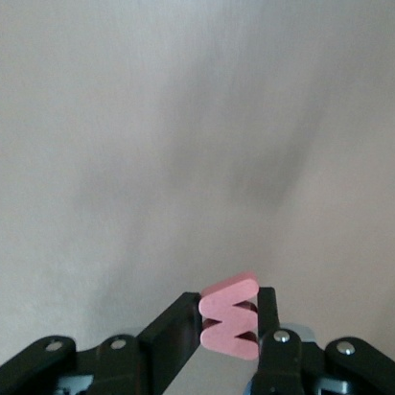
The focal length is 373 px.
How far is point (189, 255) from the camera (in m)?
0.229
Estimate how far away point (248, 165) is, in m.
0.225
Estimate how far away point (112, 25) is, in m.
0.198
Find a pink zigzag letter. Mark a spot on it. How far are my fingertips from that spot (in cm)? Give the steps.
Where the fingertips would meet: at (224, 305), depth ≈ 16.4 cm
Pink zigzag letter: at (229, 316), depth ≈ 14.9 cm
Ahead = object depth − fingertip depth = 14.9 − 16.4 = -1.5 cm
Right of the fingertips ≈ 0.3 cm
Down from the fingertips ≈ -0.1 cm
Total distance = √(ahead² + right² + down²) = √((-1.5)² + 0.3² + (-0.1)²) = 1.5 cm
